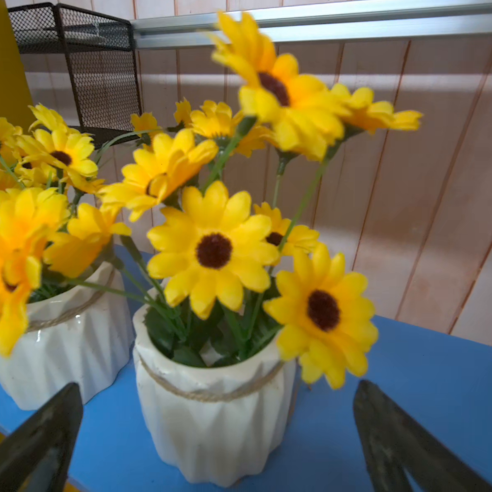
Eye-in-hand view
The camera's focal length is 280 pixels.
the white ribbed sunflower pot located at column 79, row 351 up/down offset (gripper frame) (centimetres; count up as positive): -5
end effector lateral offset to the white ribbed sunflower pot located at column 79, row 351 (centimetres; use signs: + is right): -9
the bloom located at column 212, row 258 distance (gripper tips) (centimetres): 5
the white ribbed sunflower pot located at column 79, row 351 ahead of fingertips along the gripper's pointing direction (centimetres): 6
